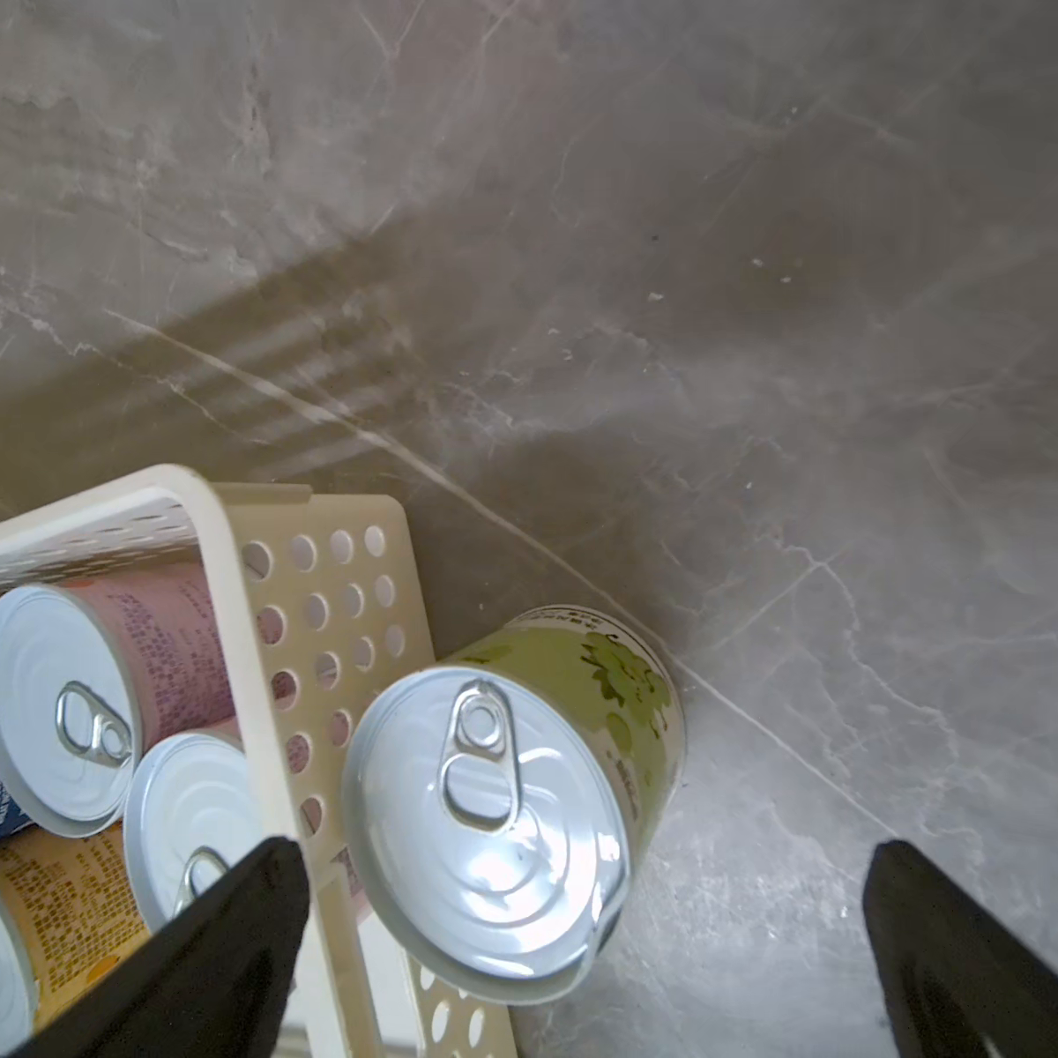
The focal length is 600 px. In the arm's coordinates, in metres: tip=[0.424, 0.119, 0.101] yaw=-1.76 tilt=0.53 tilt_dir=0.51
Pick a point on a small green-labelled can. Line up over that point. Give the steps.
Small green-labelled can: at (496, 826)
Spot straight below the gripper: (645, 757)
Offset right in the picture ≈ -0.031 m
Offset up in the picture ≈ -0.014 m
Picture right, in the arm's axes = (cos(yaw), sin(yaw)) = (cos(-1.76), sin(-1.76)) = (-0.188, -0.982)
Picture up, in the arm's axes = (-sin(yaw), cos(yaw)) = (0.982, -0.188)
Move = offset right × picture right + offset up × picture up = -0.031 × (-0.188, -0.982) + (-0.014) × (0.982, -0.188) = (-0.008, 0.033) m
Goal = tip + move = (0.424, 0.119) + (-0.008, 0.033) = (0.416, 0.152) m
Length of the move = √((-0.008)² + 0.033²) = 0.034 m
Lined up before moving (within 0.02 m)? 0.034 ≥ 0.02, so no
